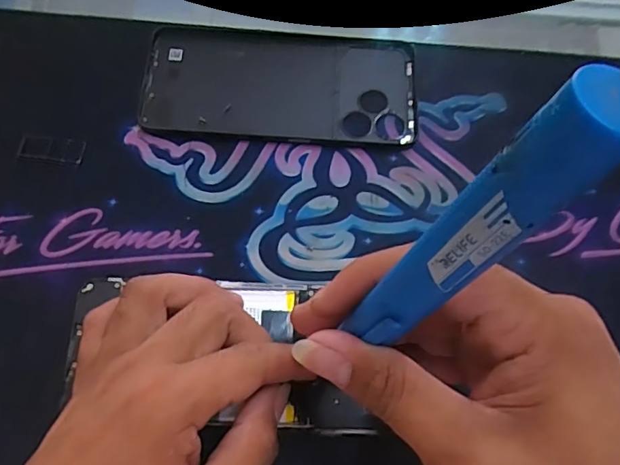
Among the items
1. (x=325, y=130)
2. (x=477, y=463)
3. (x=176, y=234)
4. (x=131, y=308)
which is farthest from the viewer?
(x=325, y=130)

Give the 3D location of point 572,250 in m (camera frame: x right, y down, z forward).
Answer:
(0.144, 0.010, 0.310)

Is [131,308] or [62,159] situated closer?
[131,308]

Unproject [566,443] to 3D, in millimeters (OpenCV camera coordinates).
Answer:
(73, 61, 161)

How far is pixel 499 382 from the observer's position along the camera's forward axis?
0.585 feet

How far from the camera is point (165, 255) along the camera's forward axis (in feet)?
0.954

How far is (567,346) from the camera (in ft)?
0.552

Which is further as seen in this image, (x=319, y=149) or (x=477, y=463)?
(x=319, y=149)

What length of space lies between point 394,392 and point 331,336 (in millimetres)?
28

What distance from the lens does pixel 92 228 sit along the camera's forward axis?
293 millimetres

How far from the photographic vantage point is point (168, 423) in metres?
0.193

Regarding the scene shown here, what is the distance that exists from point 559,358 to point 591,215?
0.587ft

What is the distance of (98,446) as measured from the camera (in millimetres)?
188

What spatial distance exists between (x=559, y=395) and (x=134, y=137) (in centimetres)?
25.4

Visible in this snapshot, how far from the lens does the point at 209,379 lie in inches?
8.20

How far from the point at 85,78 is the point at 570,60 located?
0.306 meters

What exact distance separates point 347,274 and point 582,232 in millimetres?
182

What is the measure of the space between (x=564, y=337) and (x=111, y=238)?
22.4 cm

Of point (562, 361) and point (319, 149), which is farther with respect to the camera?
point (319, 149)

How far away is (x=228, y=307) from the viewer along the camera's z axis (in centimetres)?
23.9

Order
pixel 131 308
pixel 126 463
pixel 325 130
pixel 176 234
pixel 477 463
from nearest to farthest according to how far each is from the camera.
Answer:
1. pixel 477 463
2. pixel 126 463
3. pixel 131 308
4. pixel 176 234
5. pixel 325 130

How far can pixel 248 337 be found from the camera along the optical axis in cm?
24.4

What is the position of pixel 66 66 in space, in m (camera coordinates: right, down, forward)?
(-0.155, -0.106, 0.334)
